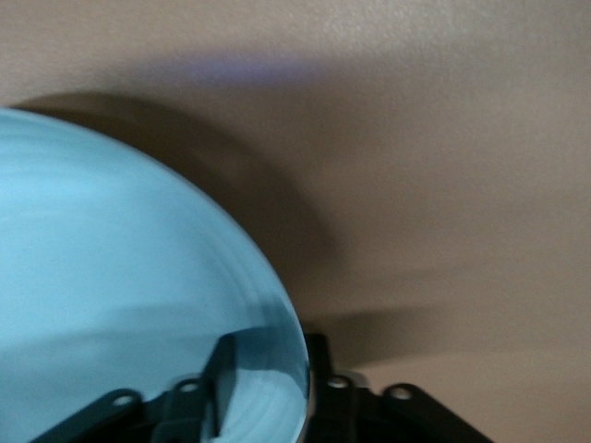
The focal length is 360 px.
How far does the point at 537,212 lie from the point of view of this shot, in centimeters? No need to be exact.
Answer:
13
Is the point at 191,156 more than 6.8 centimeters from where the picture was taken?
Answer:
yep
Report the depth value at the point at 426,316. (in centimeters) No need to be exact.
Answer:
15
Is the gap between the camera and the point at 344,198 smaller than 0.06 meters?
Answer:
nope
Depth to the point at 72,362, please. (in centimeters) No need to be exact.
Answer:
15
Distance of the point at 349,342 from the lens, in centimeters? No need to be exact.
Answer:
16
